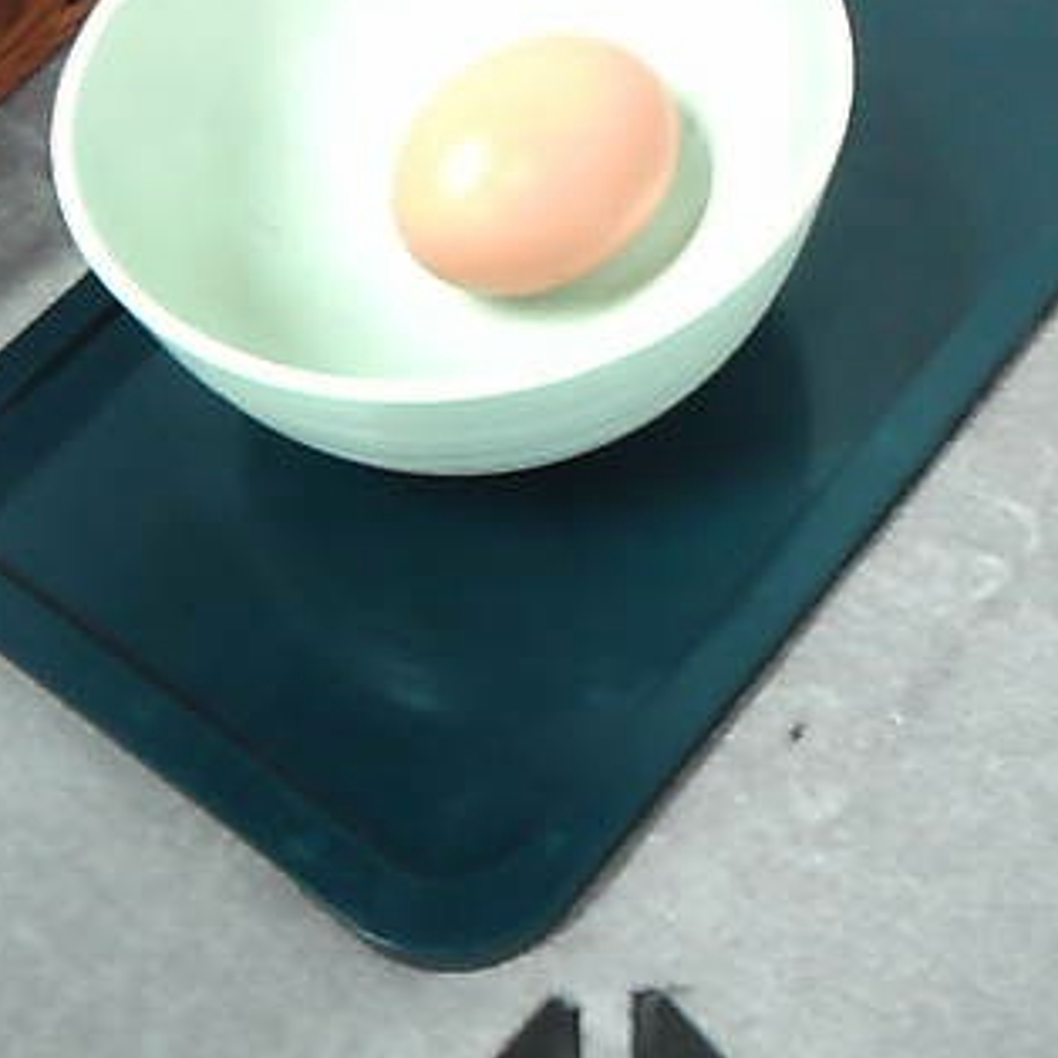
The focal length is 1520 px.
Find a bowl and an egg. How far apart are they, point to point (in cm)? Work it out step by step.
Bowl: at (254, 69), depth ≈ 28.9 cm
Egg: at (530, 170), depth ≈ 27.2 cm
Offset in the image plane ≈ 5.8 cm
Depth offset = 28.9 − 27.2 = 1.7 cm
Distance = √(offset in the image plane² + depth offset²) = √(5.8² + 1.7²) = 6.0 cm
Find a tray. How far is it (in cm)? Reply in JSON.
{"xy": [432, 685], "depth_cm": 27.4}
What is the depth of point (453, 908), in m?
0.251
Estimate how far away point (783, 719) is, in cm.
26.9
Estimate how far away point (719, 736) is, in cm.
26.9
